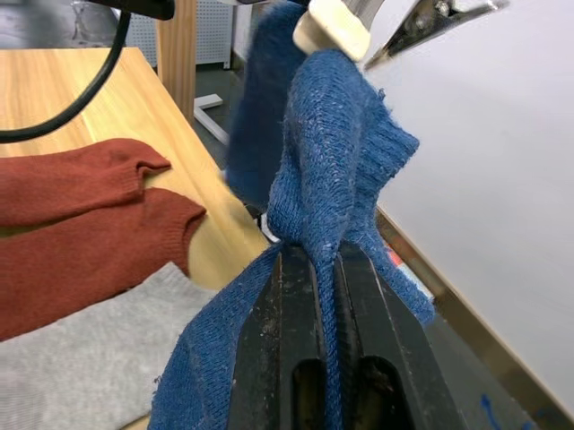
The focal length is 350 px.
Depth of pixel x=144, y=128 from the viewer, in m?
0.381 m.

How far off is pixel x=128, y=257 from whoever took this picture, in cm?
26.3 cm.

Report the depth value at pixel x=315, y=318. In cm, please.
6.5 cm.

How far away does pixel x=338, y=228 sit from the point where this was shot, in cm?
8.9 cm.

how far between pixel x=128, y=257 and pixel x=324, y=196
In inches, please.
8.6 in.

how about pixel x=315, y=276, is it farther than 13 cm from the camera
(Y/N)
N.

